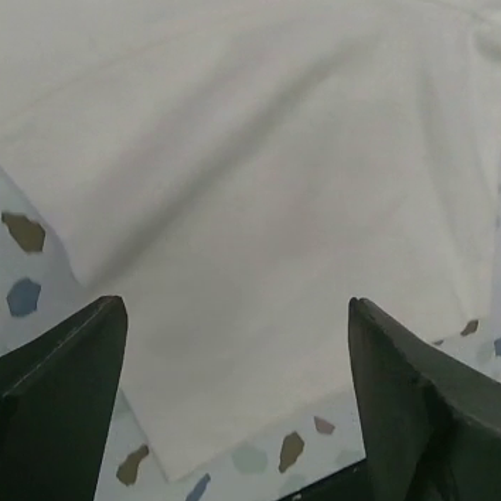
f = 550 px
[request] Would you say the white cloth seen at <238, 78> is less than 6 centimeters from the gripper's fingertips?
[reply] no
